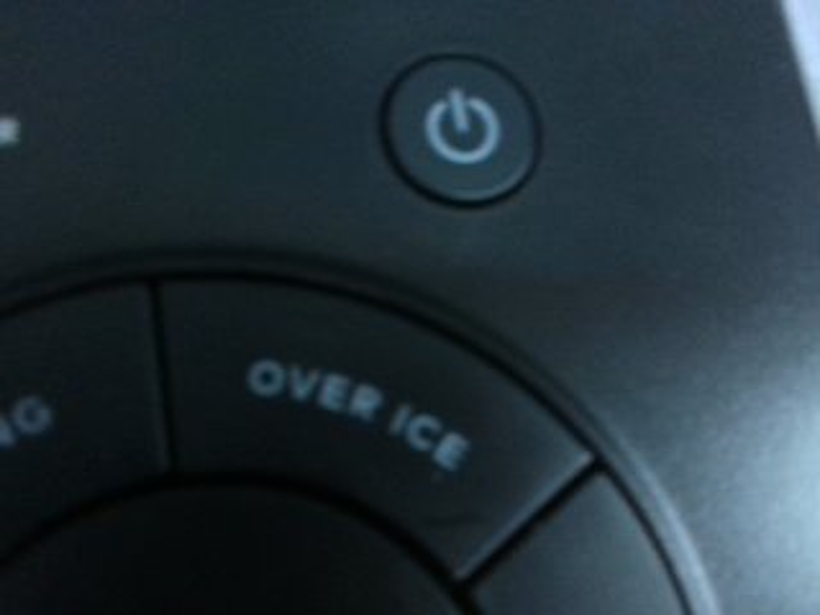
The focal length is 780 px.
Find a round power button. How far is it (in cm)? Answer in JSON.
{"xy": [459, 121], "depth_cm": 6.0}
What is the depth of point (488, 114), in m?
0.061
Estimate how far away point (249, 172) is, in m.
0.057
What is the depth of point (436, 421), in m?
0.054
